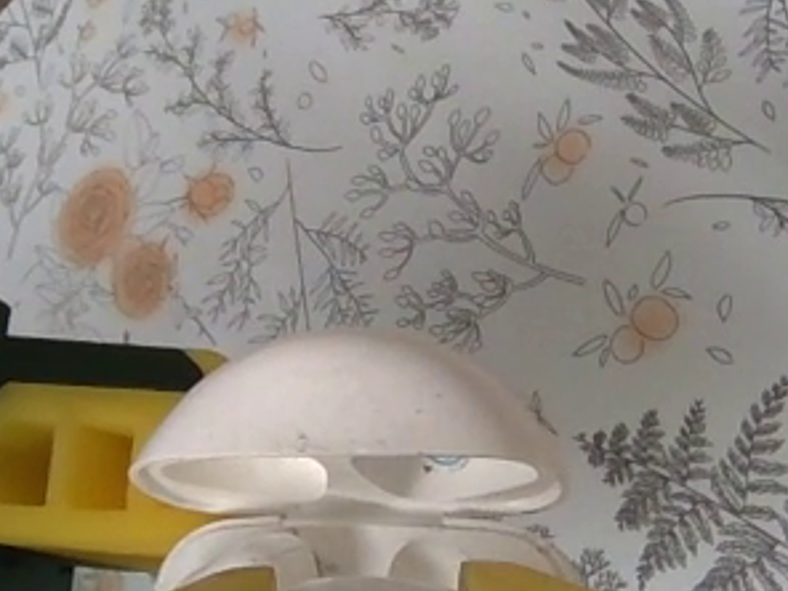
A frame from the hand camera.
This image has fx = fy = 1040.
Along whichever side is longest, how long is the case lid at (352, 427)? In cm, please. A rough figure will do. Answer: ~4 centimetres.
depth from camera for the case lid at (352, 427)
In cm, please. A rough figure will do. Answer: ~10 centimetres.
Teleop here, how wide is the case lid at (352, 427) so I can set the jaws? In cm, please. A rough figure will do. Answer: ~2 centimetres.
